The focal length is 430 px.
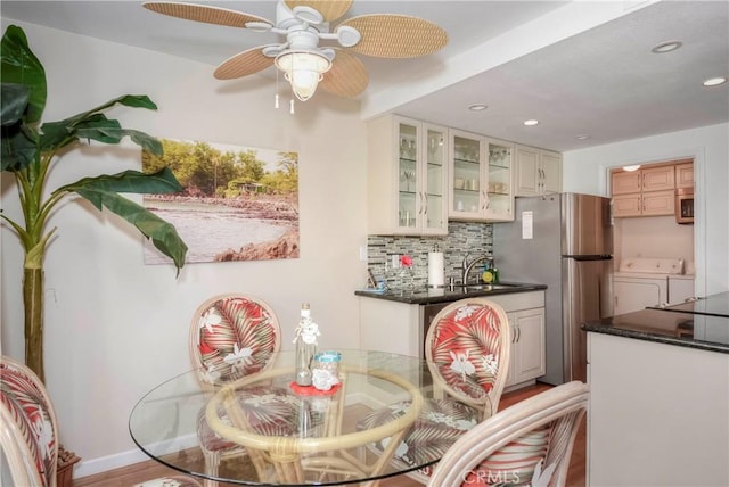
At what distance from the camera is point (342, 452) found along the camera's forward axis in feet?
4.21

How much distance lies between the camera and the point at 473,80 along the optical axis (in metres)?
2.61

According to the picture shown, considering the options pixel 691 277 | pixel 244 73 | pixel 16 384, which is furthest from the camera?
pixel 691 277

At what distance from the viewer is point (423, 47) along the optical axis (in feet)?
5.63

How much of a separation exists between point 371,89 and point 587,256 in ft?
7.87

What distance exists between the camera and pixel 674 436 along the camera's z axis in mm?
1682

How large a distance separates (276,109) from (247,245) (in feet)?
3.22

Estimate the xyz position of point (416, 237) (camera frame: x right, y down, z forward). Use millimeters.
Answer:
(459, -55, 3793)

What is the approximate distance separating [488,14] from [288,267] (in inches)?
78.5

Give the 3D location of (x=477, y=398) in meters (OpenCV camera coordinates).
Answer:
(0.45, 0.62, 1.72)

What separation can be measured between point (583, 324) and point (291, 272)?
1.91 metres

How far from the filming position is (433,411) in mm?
1573

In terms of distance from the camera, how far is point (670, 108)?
10.5 feet

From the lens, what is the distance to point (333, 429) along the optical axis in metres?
1.33

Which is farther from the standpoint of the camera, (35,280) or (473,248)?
(473,248)

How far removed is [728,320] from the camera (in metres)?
2.05

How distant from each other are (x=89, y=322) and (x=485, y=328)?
2.11 m

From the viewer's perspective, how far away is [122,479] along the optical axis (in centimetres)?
234

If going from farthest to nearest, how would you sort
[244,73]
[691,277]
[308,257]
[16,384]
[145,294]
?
[691,277]
[308,257]
[145,294]
[244,73]
[16,384]

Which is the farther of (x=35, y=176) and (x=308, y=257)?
(x=308, y=257)

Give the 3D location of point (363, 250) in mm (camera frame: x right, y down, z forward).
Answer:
(-5, 60, 3496)

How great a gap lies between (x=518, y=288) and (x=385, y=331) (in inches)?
51.6

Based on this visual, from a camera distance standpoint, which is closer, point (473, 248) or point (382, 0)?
point (382, 0)
